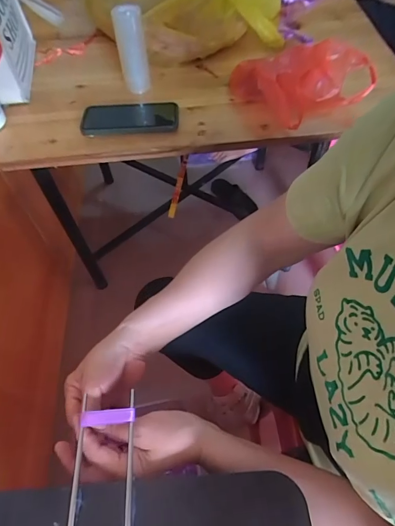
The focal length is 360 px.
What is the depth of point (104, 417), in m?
0.35
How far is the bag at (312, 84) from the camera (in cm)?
61.9
